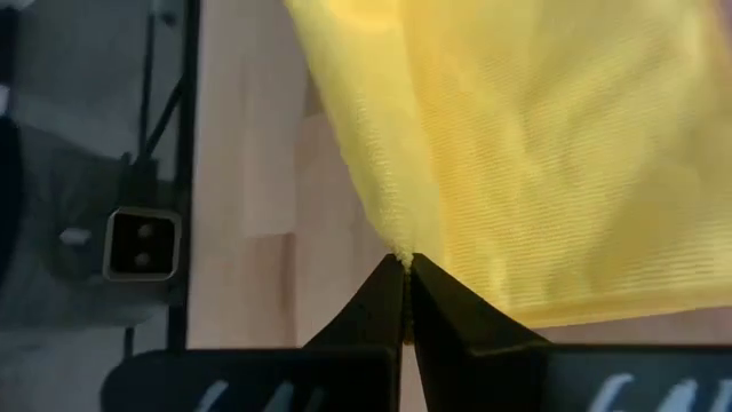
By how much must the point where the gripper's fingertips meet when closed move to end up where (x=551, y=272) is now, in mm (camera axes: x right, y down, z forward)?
(59, 7, 32)

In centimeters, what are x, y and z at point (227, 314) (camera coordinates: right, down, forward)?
(-9.1, 6.8, 23.5)

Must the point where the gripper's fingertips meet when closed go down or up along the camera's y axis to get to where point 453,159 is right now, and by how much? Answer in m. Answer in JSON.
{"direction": "up", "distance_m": 0.040}

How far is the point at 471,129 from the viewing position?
0.167m

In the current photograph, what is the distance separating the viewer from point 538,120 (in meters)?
0.156

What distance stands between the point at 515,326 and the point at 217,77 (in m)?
0.274

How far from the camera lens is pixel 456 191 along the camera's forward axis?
0.530 ft

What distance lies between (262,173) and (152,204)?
87 mm

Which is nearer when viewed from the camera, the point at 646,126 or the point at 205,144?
the point at 646,126

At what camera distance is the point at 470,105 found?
0.170m

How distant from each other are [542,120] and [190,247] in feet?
0.767

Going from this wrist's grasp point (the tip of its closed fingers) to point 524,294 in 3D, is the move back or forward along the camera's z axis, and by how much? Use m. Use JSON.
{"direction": "forward", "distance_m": 0.034}

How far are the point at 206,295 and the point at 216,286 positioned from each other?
0.037ft

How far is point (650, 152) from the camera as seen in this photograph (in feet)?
0.445

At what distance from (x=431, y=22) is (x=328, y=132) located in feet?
0.263

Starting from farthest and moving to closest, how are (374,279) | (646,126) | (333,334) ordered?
(646,126) > (374,279) > (333,334)

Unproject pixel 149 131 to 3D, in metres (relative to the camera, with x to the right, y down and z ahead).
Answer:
(-0.178, -0.062, 0.298)

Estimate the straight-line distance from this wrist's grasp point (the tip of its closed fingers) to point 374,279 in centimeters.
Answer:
2.5

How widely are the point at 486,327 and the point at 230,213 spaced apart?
215 millimetres

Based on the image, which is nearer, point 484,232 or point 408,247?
point 408,247

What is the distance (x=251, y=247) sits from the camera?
23.3cm

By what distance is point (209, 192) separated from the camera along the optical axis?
0.848ft

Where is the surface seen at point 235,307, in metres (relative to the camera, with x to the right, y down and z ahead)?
(-0.085, 0.063, 0.233)

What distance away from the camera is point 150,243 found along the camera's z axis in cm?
23.7

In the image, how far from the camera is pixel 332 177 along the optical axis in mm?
211

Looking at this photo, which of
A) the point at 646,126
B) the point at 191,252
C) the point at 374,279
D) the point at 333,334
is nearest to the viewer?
the point at 333,334

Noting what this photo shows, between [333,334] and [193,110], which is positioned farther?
[193,110]
